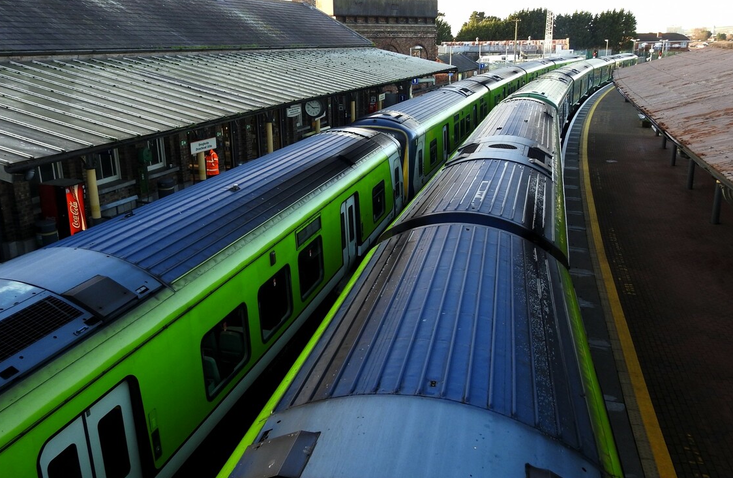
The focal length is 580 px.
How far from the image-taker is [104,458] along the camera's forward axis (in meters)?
4.15

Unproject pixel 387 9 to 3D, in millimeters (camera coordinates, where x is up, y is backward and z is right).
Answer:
(17932, -45054, 1602)

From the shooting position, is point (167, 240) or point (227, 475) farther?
point (167, 240)

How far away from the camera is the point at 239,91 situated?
14687mm

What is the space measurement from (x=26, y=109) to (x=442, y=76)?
154 feet

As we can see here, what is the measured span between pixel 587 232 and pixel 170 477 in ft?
37.5

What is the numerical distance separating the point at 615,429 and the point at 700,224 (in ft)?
30.5

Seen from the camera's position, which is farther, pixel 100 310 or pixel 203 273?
pixel 203 273

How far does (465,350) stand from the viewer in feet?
12.4

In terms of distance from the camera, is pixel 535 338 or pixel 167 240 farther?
pixel 167 240

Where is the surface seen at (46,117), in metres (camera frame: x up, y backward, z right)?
(2.02, -9.53, -5.29)

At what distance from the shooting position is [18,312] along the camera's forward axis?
4058 millimetres

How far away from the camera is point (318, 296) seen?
7927 millimetres

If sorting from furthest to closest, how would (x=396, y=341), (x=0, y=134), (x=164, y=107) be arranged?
1. (x=164, y=107)
2. (x=0, y=134)
3. (x=396, y=341)

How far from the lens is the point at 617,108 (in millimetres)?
36668

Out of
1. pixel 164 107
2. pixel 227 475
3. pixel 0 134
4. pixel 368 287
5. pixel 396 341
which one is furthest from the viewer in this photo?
pixel 164 107

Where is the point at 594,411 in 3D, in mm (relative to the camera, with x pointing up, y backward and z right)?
(-1119, -3727, 1475)

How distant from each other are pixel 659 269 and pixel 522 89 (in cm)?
1050

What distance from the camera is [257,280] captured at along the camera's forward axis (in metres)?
6.10

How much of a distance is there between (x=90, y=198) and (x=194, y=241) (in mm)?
6293

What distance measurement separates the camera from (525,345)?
3.96m

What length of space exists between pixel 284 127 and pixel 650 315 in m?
13.7

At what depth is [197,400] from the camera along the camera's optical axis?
5119 mm
